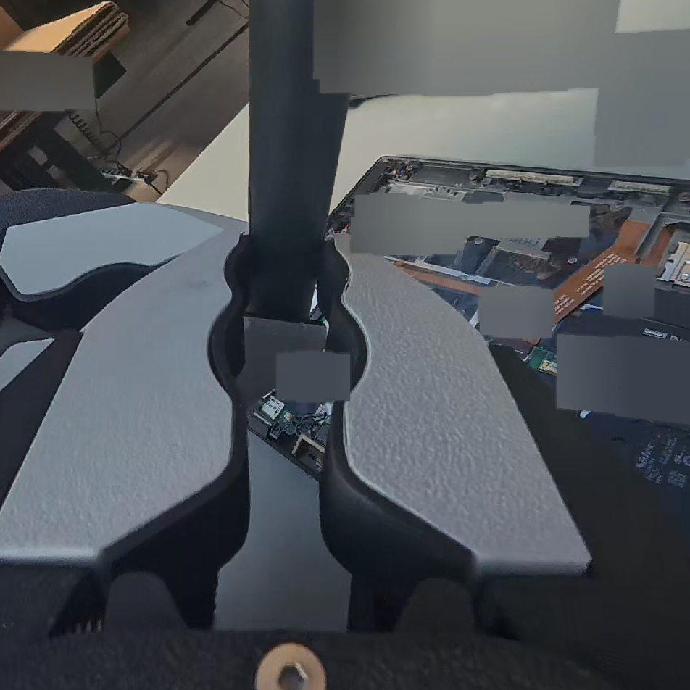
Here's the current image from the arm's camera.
**So how far away from us is the surface at <385, 296> in this picture?**
4.1 in.

**Which one is more distant from the lens: the surface at <643, 186> or the surface at <113, 414>?**
The surface at <643, 186>.

**Could you check if the surface at <348, 533> is closer to the camera than 1.9 in? Write 1 for yes and 0 for no.**
0

